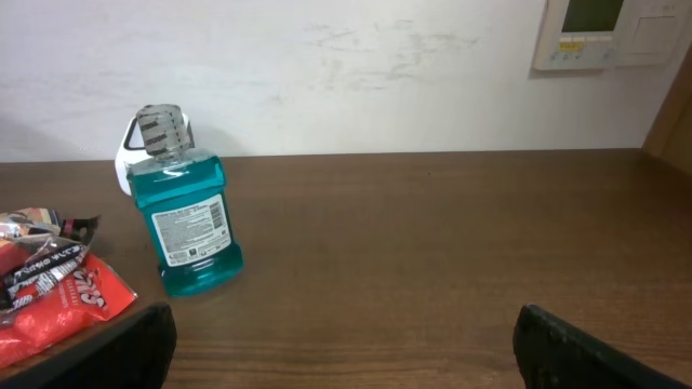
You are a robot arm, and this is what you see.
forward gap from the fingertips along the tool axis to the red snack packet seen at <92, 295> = 0.16 metres
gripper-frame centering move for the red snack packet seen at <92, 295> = 0.22 metres to the left; 0.14 metres down
